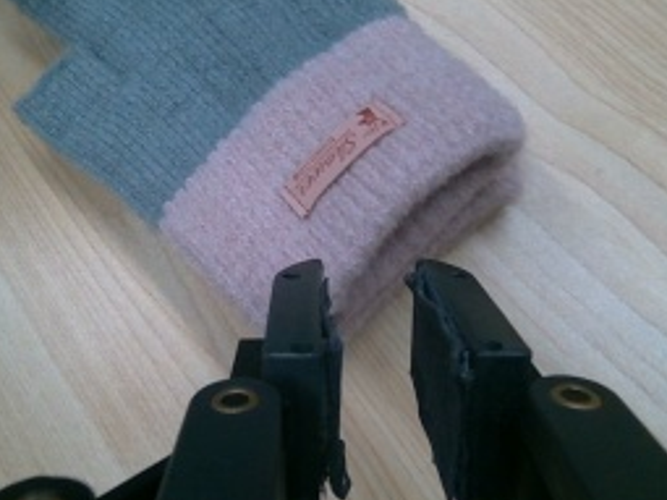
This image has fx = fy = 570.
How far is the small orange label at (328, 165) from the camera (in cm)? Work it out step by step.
True size ≈ 3.4 cm
Edge pixels: (290, 203), (388, 108)
Size in the image = √((388 − 290)² + (203 − 108)²) = 136 px
Distance from the camera = focal length × true size ÷ size in the image = 570 × 3.4 ÷ 136 = 14.2 cm
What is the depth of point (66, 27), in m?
0.176
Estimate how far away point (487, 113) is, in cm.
14.0
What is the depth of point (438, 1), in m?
0.183
